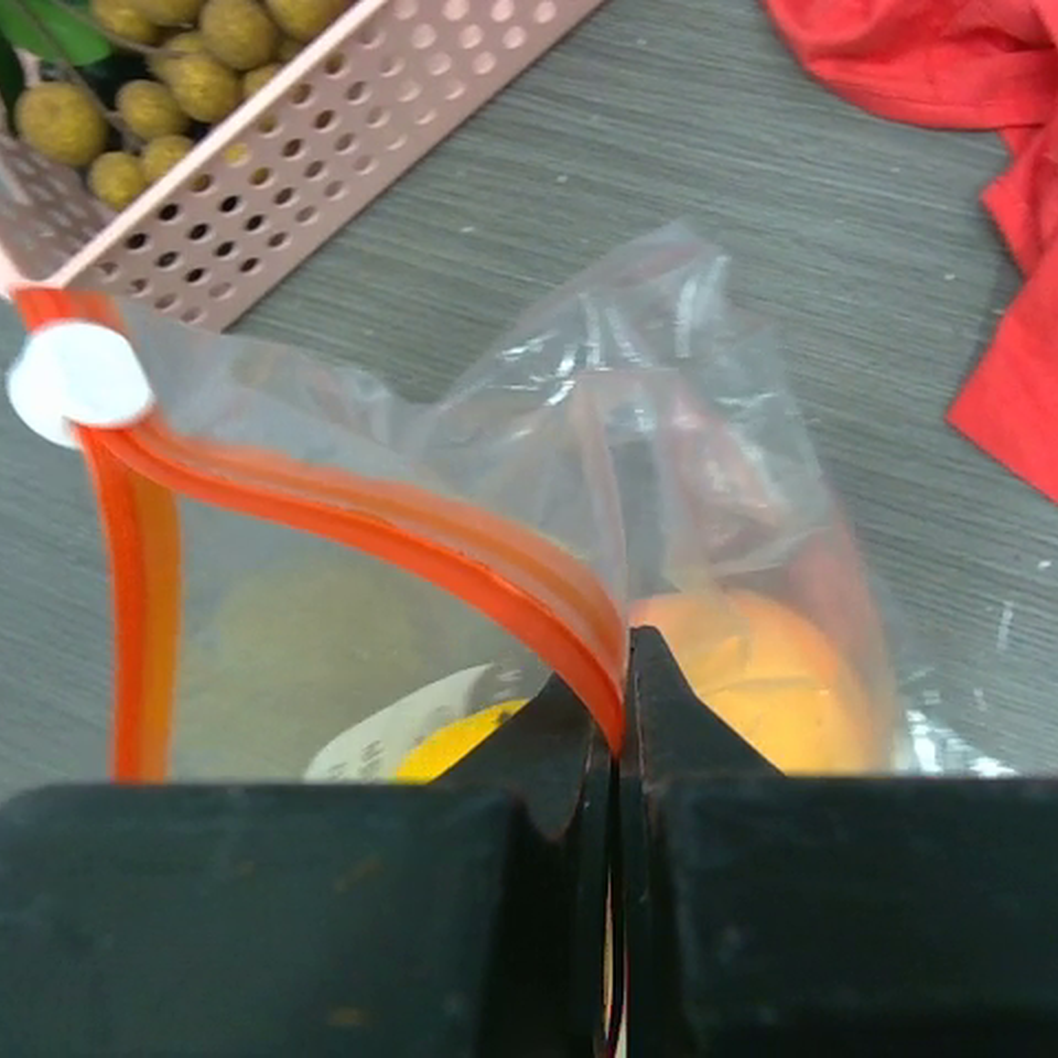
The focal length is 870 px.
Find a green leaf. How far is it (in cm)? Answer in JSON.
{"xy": [67, 38], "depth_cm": 29.9}
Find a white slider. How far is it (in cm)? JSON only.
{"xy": [78, 373], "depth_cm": 10.5}
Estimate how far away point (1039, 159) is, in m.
0.293
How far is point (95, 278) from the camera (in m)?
0.286
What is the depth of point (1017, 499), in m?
0.299
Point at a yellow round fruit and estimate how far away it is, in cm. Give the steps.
Position in the image: (62, 126)
Edges: (41, 153), (82, 91)
Apparent size = √((82 - 41)² + (153 - 91)²) = 74 px
True size ≈ 2.6 cm
Distance from the camera = focal length × true size / apparent size = 870 × 2.6 / 74 = 30.6 cm
